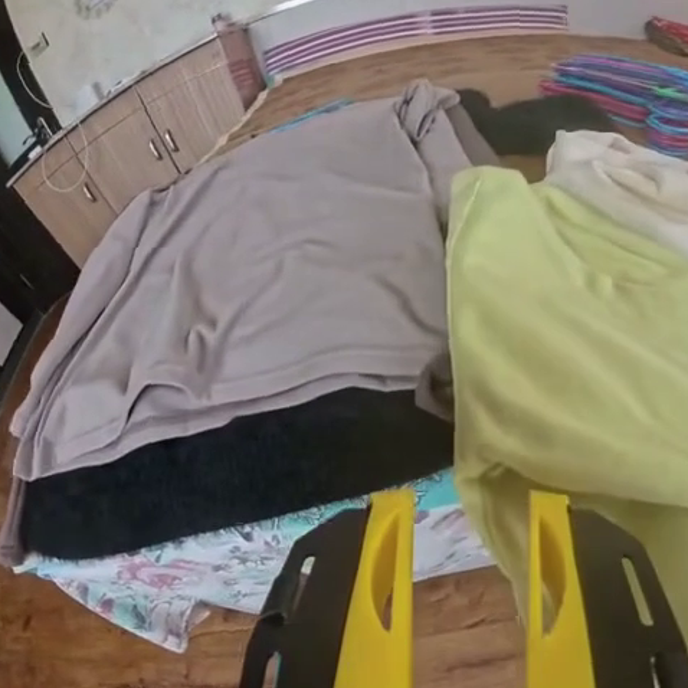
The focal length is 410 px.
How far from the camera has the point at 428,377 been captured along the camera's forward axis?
0.260 metres

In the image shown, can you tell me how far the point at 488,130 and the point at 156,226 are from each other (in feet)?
1.608

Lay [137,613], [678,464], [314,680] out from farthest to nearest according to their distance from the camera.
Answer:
[137,613], [678,464], [314,680]

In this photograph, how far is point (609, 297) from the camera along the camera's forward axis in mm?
271

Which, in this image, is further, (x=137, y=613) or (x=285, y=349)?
(x=137, y=613)

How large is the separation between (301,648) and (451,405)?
0.203 metres

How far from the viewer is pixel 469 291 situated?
0.250 m

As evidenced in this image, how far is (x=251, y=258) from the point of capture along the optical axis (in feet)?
1.431

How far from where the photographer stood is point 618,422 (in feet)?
0.562

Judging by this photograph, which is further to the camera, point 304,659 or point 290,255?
point 290,255

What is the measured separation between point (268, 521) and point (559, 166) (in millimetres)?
458

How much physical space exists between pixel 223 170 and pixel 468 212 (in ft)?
1.912

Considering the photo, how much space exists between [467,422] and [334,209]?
0.327 meters

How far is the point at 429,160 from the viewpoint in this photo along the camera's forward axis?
1.540ft

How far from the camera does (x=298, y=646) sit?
0.213 ft

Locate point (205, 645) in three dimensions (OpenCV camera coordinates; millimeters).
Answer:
(-406, 684, 821)

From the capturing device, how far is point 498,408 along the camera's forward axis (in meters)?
0.204

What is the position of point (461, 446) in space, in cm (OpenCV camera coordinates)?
(6.3, 5.4, 21.0)

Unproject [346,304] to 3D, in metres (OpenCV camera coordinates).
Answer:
(0.001, -0.030, 0.322)

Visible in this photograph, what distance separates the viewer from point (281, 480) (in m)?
0.297

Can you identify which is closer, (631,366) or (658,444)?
(658,444)

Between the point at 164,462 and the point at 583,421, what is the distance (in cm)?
31.8

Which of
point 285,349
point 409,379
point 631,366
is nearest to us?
point 631,366
